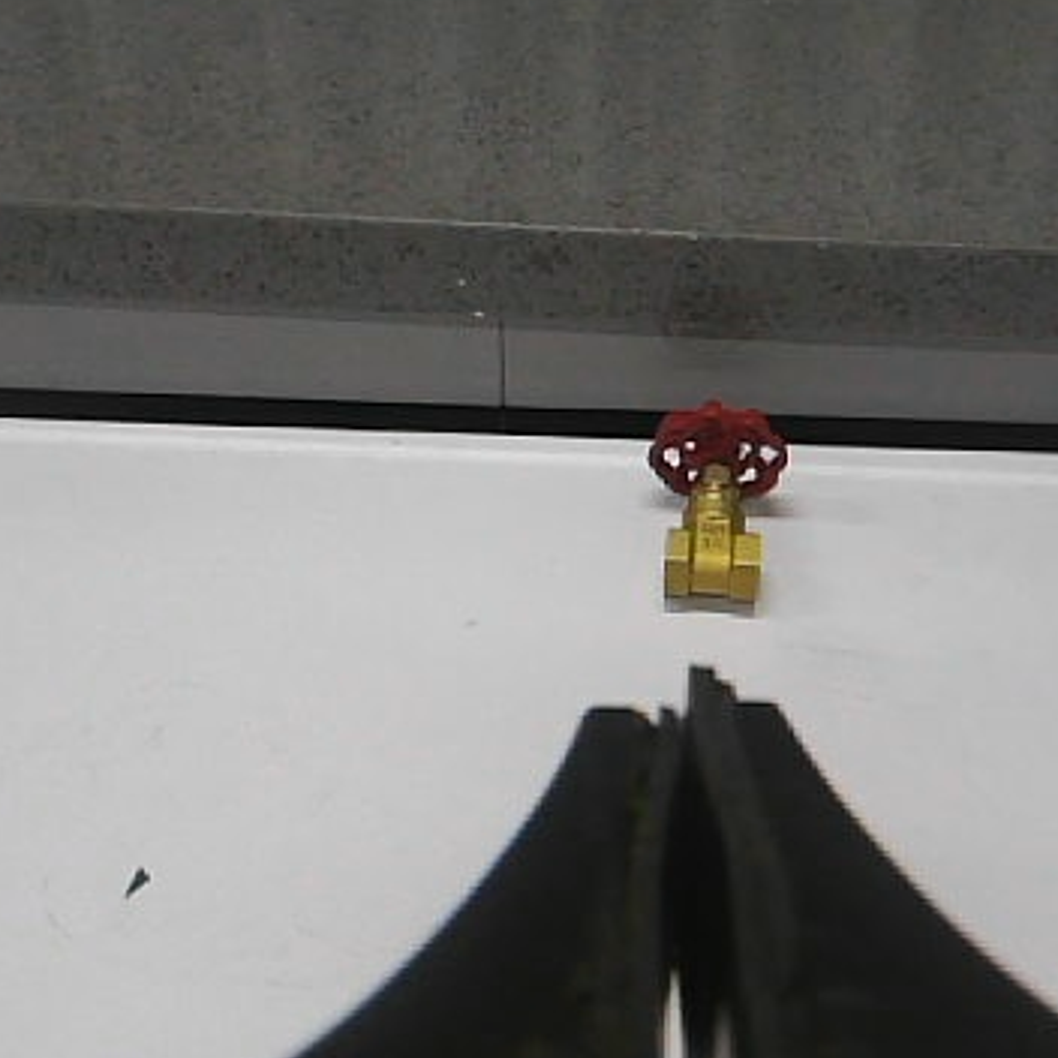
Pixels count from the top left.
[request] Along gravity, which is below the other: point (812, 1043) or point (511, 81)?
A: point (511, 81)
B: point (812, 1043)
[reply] A: point (511, 81)
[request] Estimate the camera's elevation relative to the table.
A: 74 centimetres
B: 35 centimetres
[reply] B: 35 centimetres
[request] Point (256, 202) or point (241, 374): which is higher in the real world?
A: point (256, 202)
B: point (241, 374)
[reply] A: point (256, 202)
